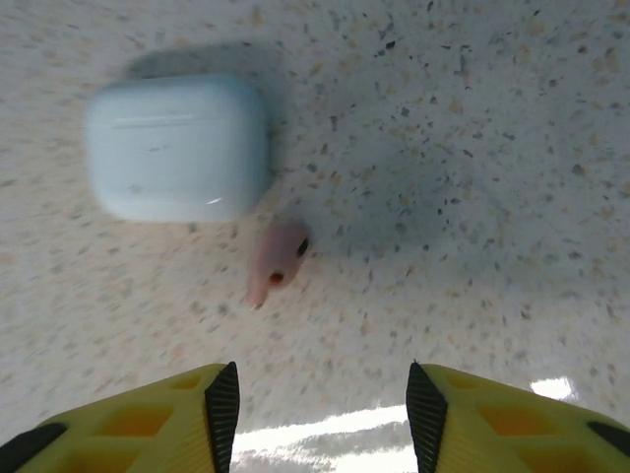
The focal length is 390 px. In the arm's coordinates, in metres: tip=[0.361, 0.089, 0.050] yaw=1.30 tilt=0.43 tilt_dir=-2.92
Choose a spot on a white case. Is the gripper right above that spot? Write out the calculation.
White case: pixel (178, 147)
Going straight down, the gripper lands at: (344, 334)
Offset right in the picture: about -0.044 m
Offset up in the picture: about 0.059 m
Picture right, in the arm's axes = (cos(yaw), sin(yaw)) = (cos(1.30), sin(1.30)) = (0.267, 0.964)
Picture up, in the arm's axes = (-sin(yaw), cos(yaw)) = (-0.964, 0.267)
Move = offset right * picture right + offset up * picture up = -0.044 * (0.267, 0.964) + 0.059 * (-0.964, 0.267) = (-0.069, -0.027) m
Target = tip + move = (0.361, 0.089) + (-0.069, -0.027) = (0.292, 0.062) m
Length of the move = sqrt((-0.069)^2 + (-0.027)^2) = 0.074 m
Lined up (within 0.02 m)? 0.074 >= 0.02, so no
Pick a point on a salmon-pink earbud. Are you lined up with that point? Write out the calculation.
Salmon-pink earbud: pixel (281, 250)
Going straight down, the gripper lands at: (344, 334)
Offset right in the picture: about -0.019 m
Offset up in the picture: about 0.028 m
Picture right, in the arm's axes = (cos(yaw), sin(yaw)) = (cos(1.30), sin(1.30)) = (0.267, 0.964)
Picture up, in the arm's axes = (-sin(yaw), cos(yaw)) = (-0.964, 0.267)
Move = offset right * picture right + offset up * picture up = -0.019 * (0.267, 0.964) + 0.028 * (-0.964, 0.267) = (-0.032, -0.011) m
Target = tip + move = (0.361, 0.089) + (-0.032, -0.011) = (0.329, 0.078) m
Length of the move = sqrt((-0.032)^2 + (-0.011)^2) = 0.034 m
Lined up (within 0.02 m)? 0.034 >= 0.02, so no
